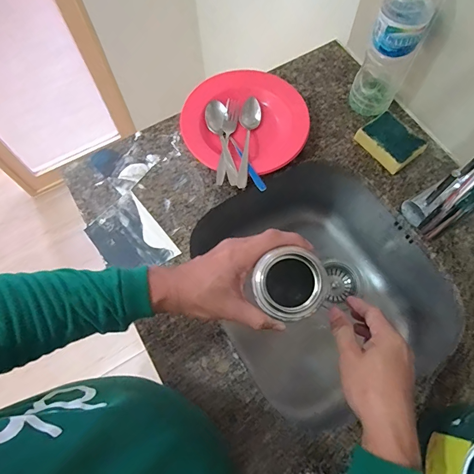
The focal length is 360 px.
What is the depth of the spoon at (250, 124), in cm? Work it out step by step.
Edge pixels: (257, 99), (237, 186)
True size across the view: about 15.2 cm
Size in the image = sqrt((257 - 237)^2 + (186 - 99)^2) = 89 px
Distance = focal length * true size / size in the image = 360 * 15.2 / 89 = 61.5 cm
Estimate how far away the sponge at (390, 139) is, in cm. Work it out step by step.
Edge pixels: (368, 122), (411, 161)
True size across the view: about 10.1 cm
Size in the image = sqrt((411 - 368)^2 + (161 - 122)^2) = 58 px
Distance = focal length * true size / size in the image = 360 * 10.1 / 58 = 62.7 cm
